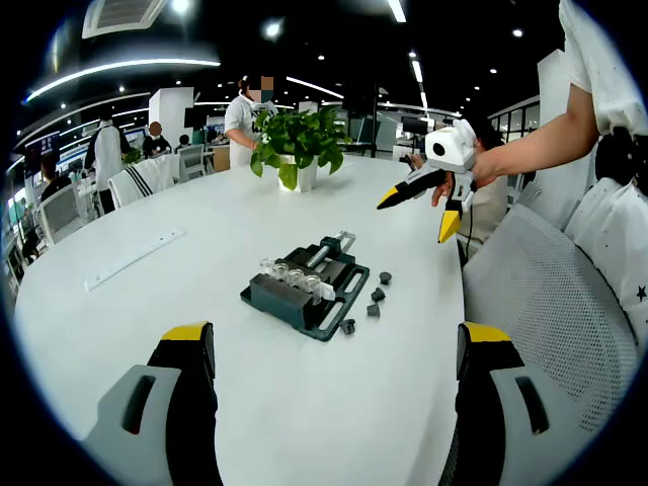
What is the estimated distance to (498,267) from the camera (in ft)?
0.86

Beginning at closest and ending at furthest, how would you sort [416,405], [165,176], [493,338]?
[493,338] < [416,405] < [165,176]

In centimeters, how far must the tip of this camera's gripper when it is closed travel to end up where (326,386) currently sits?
10.2

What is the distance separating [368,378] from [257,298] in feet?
0.52

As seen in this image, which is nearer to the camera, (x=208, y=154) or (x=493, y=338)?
(x=493, y=338)

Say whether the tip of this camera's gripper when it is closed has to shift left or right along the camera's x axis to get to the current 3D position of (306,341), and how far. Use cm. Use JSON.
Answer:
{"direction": "left", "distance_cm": 3.2}

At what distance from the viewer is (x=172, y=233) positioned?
425 mm

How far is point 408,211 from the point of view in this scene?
1.996 ft

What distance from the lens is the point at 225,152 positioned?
12.418ft

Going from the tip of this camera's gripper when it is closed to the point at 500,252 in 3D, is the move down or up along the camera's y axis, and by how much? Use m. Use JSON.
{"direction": "up", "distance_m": 0.032}

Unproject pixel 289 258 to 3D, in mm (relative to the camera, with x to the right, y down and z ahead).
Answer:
(-72, 38, 354)

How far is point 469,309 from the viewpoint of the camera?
10.84 inches

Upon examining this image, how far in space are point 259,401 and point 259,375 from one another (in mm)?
31

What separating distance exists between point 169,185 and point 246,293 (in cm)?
99.1

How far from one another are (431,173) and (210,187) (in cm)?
86.2

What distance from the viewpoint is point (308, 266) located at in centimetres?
27.5

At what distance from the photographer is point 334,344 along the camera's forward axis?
0.21 meters

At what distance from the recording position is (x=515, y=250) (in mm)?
236

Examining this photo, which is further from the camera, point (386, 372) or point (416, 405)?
point (386, 372)

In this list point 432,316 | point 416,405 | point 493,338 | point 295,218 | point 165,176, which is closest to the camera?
point 493,338

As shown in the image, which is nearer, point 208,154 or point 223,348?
point 223,348

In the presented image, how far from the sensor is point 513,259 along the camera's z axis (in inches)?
9.21

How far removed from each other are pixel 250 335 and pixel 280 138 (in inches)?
23.69

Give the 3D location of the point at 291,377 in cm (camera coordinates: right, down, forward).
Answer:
(-4.0, 13.9, 17.6)

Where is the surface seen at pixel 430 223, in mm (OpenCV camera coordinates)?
(269, -35, 539)

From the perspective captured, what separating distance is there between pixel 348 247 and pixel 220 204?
46.0 cm

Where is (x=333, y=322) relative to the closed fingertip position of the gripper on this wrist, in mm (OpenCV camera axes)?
(-1, 42, 121)
